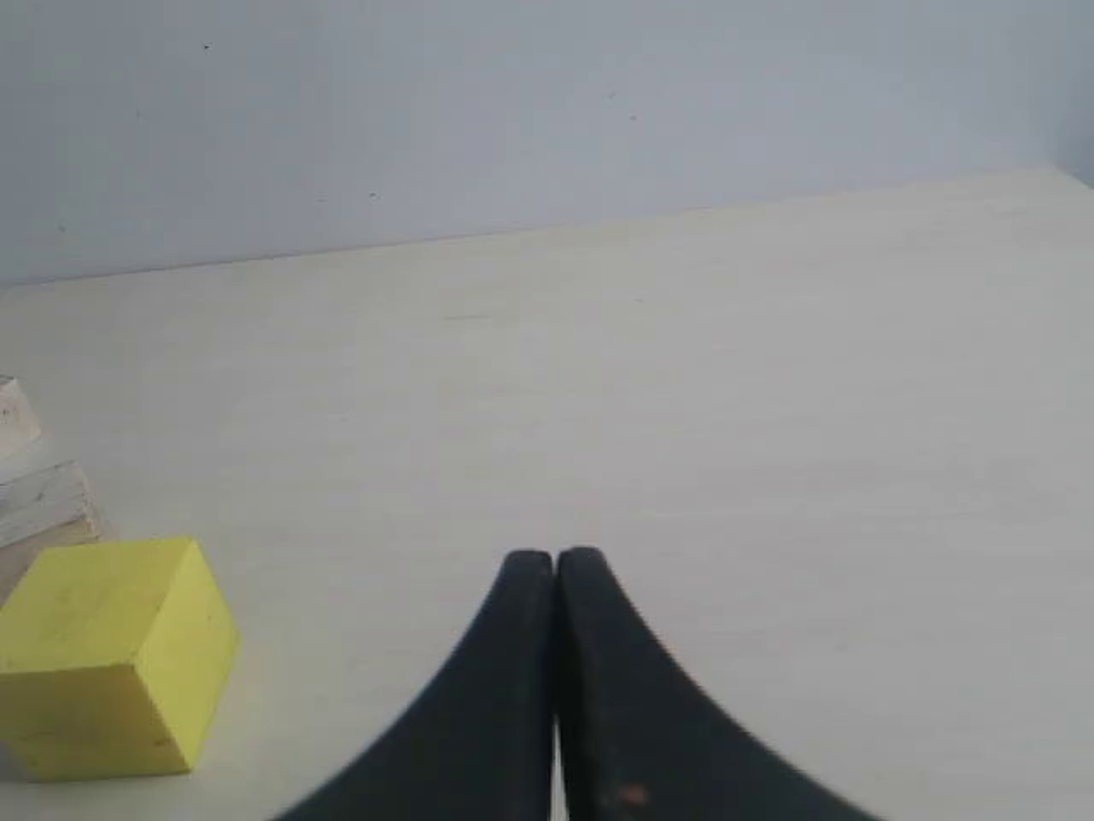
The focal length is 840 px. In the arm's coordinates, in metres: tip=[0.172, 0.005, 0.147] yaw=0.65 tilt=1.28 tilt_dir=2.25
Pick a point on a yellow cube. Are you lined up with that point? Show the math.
Yellow cube: pixel (120, 637)
Going straight down, the gripper lands: below the picture
Error right in the picture ≈ -0.149 m
Error up in the picture ≈ 0.093 m
Picture right, in the arm's axes = (cos(yaw), sin(yaw)) = (cos(0.65), sin(0.65)) = (0.796, 0.605)
Picture up, in the arm's axes = (-sin(yaw), cos(yaw)) = (-0.605, 0.796)
Move = error right × picture right + error up × picture up = -0.149 × (0.796, 0.605) + 0.093 × (-0.605, 0.796) = (-0.175, -0.016) m
Goal = tip + move = (0.172, 0.005) + (-0.175, -0.016) = (-0.003, -0.011) m
Length of the move = √((-0.175)² + (-0.016)²) = 0.176 m
Lined up (within 0.02 m)? 0.176 ≥ 0.02, so no
